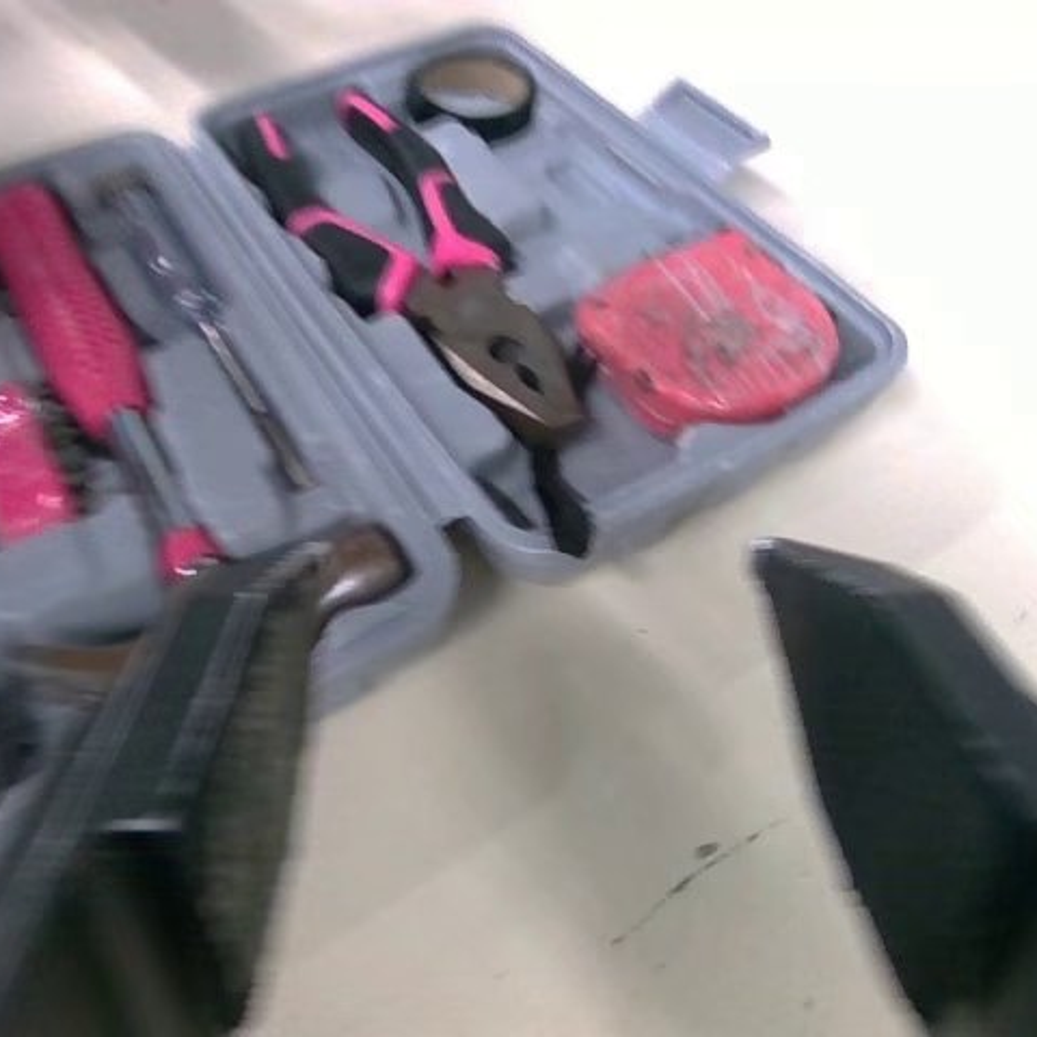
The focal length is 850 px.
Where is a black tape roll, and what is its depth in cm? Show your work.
Position in the image: (480, 87)
Endpoints: (413, 72), (533, 108)
Span in pixels = √((533 − 413)² + (108 − 72)²) = 125 px
Physical span ≈ 4.3 cm
Distance = focal length × physical span / span in pixels = 850 × 4.3 / 125 = 29.2 cm
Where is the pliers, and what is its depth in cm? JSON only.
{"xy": [493, 344], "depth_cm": 21.1}
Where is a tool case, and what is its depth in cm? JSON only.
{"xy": [595, 189], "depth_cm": 26.6}
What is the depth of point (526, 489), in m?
0.195
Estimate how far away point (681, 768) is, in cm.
16.7
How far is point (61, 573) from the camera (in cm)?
17.5
